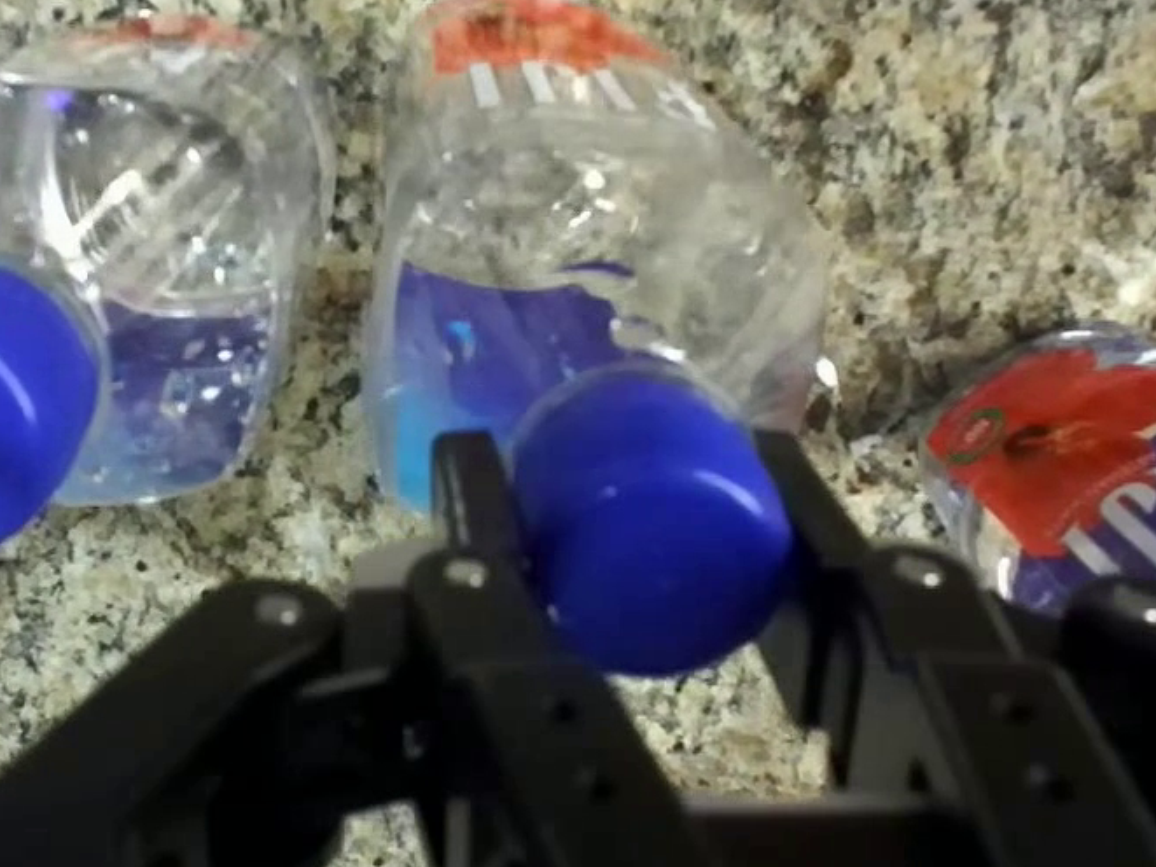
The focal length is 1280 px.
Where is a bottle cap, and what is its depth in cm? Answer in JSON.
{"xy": [654, 518], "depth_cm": 14.0}
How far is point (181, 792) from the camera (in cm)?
9.7
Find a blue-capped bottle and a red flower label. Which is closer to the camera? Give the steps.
Blue-capped bottle: pixel (591, 325), depth ≈ 18.1 cm
Red flower label: pixel (1043, 436), depth ≈ 27.3 cm
Comparison: 18.1 < 27.3
Closer: blue-capped bottle
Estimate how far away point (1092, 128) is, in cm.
29.7
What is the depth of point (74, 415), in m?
0.148
